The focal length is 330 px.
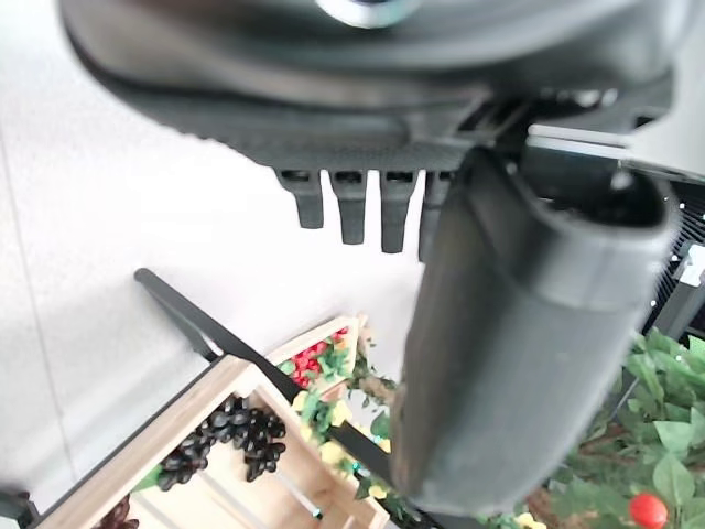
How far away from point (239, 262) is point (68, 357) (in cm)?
39.2

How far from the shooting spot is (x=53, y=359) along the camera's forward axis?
609 mm

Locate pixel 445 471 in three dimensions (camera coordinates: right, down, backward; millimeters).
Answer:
(20, 51, -86)

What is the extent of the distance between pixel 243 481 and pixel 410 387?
62.8cm

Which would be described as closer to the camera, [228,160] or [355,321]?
[228,160]

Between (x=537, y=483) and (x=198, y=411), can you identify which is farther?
(x=198, y=411)

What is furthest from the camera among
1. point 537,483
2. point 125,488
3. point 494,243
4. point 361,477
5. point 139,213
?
point 139,213

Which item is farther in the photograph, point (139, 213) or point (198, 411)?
point (139, 213)

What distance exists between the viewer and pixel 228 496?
0.555 meters

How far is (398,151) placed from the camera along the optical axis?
8.0 centimetres

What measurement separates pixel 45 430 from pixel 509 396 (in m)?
0.915

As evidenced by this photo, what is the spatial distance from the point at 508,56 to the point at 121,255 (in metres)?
0.773

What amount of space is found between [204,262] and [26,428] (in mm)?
444

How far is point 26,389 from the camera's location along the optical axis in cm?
58.9

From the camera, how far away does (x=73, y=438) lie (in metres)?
0.693

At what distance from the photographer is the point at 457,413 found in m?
0.076

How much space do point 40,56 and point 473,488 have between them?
70.4 centimetres

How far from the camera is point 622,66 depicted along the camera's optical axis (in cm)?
5.7

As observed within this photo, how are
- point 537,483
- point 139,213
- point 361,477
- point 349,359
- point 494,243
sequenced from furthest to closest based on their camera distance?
1. point 349,359
2. point 139,213
3. point 361,477
4. point 537,483
5. point 494,243

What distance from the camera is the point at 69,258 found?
1.886 ft

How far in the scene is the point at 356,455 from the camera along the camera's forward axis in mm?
448

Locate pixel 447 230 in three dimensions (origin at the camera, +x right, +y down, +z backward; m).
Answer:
(0.017, -0.009, -0.071)

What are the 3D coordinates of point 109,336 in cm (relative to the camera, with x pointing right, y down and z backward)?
(-52.9, 12.6, -68.0)
